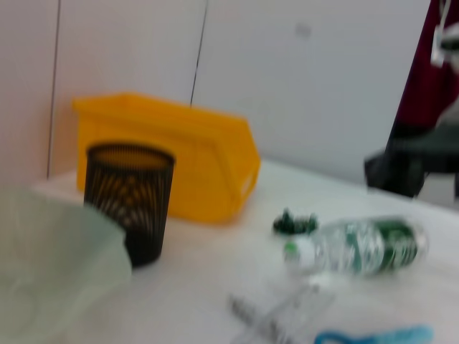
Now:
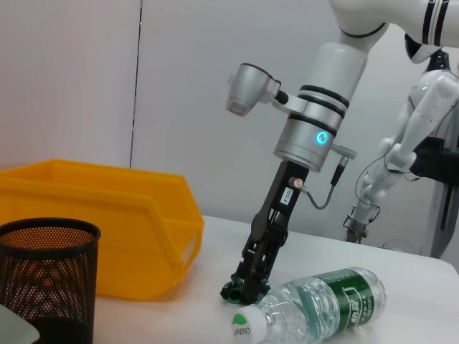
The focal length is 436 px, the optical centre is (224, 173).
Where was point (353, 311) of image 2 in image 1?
[396, 252]
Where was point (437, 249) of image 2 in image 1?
out of view
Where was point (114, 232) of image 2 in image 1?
[182, 162]
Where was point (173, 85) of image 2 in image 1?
[239, 25]
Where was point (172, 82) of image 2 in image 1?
[238, 22]
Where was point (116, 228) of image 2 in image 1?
[185, 158]
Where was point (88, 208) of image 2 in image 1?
[161, 138]
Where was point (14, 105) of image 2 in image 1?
[96, 38]
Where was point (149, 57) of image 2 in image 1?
out of view
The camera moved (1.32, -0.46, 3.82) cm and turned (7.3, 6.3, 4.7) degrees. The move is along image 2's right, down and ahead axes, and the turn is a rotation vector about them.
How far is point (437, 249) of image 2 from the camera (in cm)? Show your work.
Match in image 1: out of view, so can't triangulate
Depth by eye ≈ 195.4 cm
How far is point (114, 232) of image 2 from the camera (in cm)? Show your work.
Match in image 1: (182, 162)
Lens distortion: small
With the camera's turn undone = (182, 162) rotated by (-7.3, -6.3, -4.7) degrees = (134, 224)
Disparity in x = 134 - 114 = 20 px
Pixels from centre = 134 - 224 = -90 px
Depth = (focal length * move right - pixels from centre * move ahead) / disparity = (436 * 1.32 - (-90) * 3.82) / 20 = (575.52 - (-343.8)) / 20 = 919.32 / 20 = 46.0 cm
